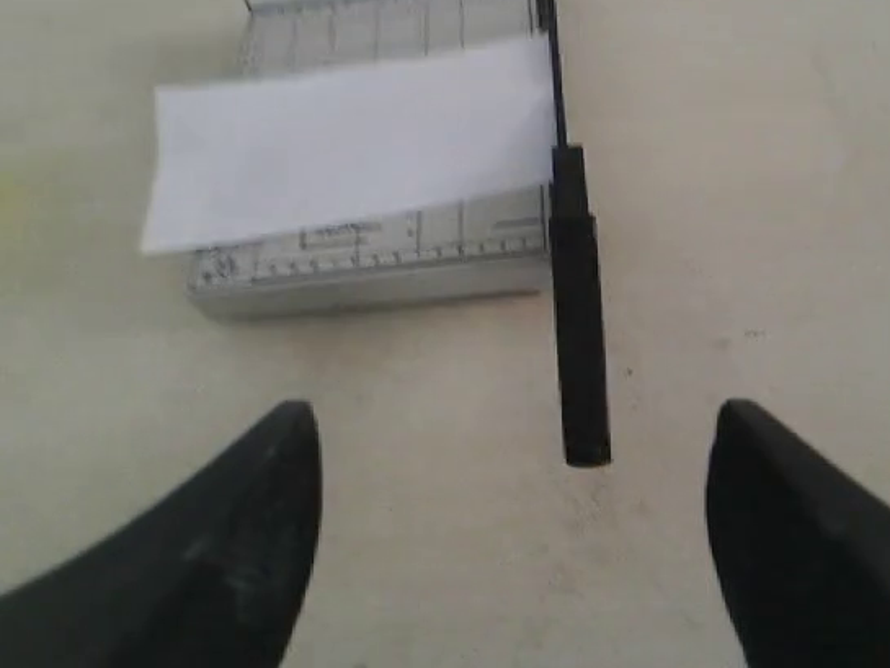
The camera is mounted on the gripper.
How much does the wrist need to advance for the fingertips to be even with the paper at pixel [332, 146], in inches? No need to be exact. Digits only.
12
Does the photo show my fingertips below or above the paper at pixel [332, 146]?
below
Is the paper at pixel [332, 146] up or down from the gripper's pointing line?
down
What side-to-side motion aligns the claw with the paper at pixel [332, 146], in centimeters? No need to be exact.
left by 9
